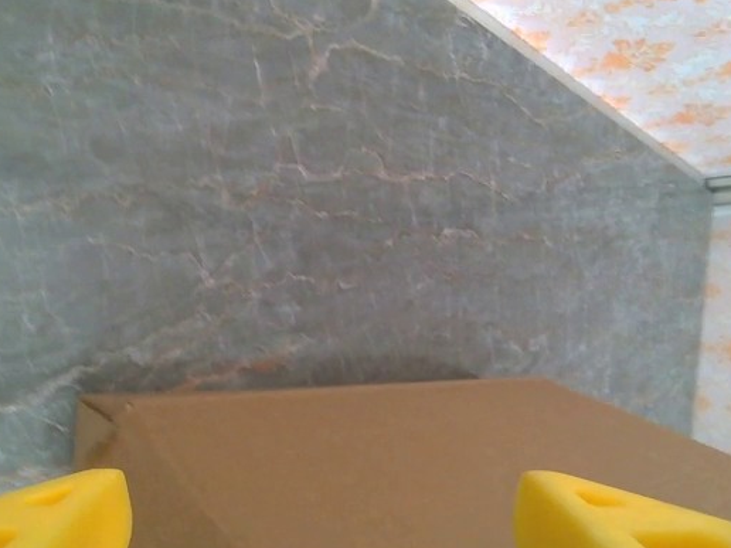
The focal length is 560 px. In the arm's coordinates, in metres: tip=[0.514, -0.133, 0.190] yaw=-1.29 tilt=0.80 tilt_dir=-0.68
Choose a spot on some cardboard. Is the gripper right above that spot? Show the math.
Cardboard: at (318, 507)
Spot straight below the gripper: (53, 368)
Error right in the picture ≈ 0.040 m
Error up in the picture ≈ -0.029 m
Picture right, in the arm's axes = (cos(yaw), sin(yaw)) = (cos(-1.29), sin(-1.29)) = (0.277, -0.961)
Picture up, in the arm's axes = (-sin(yaw), cos(yaw)) = (0.961, 0.277)
Move = error right · picture right + error up · picture up = 0.040 · (0.277, -0.961) + (-0.029) · (0.961, 0.277) = (-0.017, -0.046) m
Target = tip + move = (0.514, -0.133) + (-0.017, -0.046) = (0.497, -0.179) m
Length of the move = √((-0.017)² + (-0.046)²) = 0.049 m
Lined up (within 0.02 m)? 0.049 ≥ 0.02, so no
